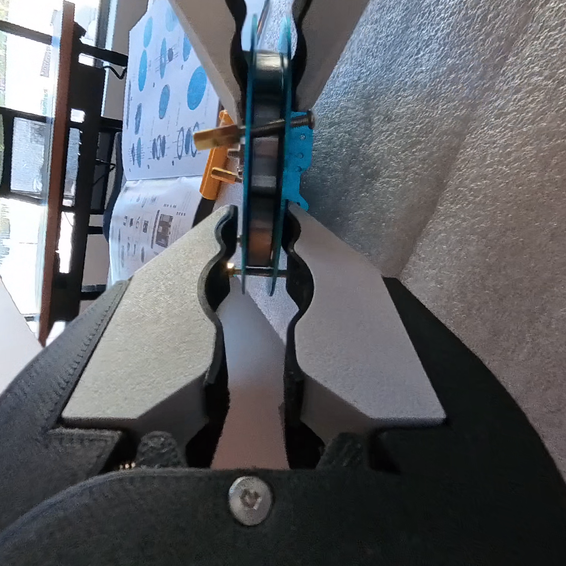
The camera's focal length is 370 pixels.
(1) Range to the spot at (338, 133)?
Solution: 0.179 m
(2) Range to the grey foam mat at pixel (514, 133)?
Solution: 0.117 m
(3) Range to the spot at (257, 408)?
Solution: 0.249 m
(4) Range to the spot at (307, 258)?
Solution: 0.103 m
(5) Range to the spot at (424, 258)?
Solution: 0.146 m
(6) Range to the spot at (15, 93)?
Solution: 2.595 m
